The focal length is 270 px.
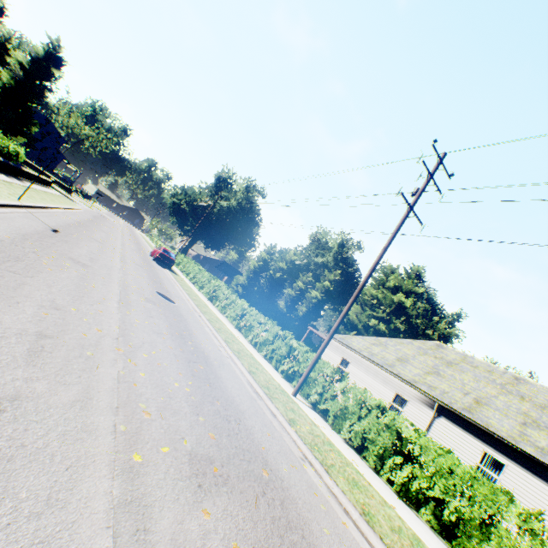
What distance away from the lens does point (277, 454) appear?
5426mm

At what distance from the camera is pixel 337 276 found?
55.2 meters

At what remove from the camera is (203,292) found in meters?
25.2

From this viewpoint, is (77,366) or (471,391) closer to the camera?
(77,366)

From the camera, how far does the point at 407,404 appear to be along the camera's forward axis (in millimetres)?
16828

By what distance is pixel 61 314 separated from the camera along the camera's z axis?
5.12 meters

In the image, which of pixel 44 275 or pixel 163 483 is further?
pixel 44 275

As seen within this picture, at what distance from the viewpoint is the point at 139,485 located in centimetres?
281

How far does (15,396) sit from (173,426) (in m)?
1.99

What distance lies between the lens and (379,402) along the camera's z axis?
8.99 metres

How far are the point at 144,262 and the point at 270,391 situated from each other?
16.0m

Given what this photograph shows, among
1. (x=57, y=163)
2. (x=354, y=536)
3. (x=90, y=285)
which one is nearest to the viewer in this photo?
(x=354, y=536)

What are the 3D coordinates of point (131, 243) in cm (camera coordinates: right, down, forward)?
(-1498, -319, 2878)

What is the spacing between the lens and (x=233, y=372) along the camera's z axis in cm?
876

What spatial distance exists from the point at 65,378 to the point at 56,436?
1.06 m

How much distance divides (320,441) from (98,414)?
5997 millimetres

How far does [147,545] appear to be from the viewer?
2340 millimetres

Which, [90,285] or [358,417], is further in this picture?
[358,417]

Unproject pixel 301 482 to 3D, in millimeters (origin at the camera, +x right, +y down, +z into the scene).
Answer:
(507, 3802, 4996)

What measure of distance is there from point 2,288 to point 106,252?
35.2 feet

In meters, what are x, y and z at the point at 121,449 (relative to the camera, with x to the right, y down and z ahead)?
(-1.72, 1.98, 3.09)

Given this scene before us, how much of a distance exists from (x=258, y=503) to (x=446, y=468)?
19.2 feet

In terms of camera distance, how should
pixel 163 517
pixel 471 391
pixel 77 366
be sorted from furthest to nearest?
pixel 471 391 > pixel 77 366 > pixel 163 517
